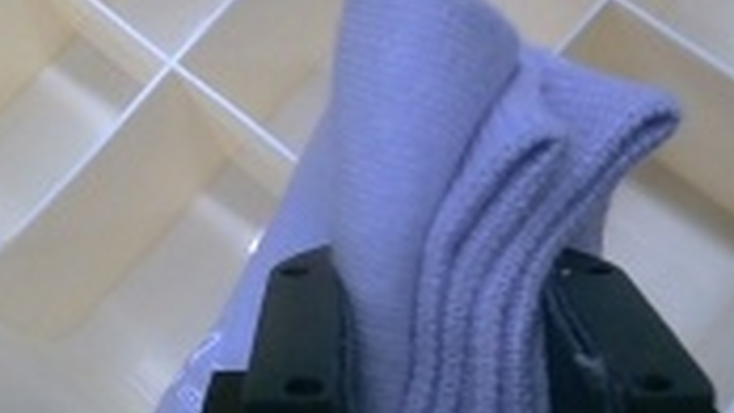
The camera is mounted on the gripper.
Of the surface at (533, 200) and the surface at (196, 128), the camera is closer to the surface at (533, 200).
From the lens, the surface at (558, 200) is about 9.5 cm away.
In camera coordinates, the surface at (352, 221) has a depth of 9.4 cm.
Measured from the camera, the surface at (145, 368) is 20.8 cm away.
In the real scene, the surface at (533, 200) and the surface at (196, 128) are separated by 12.0 cm, point to point.
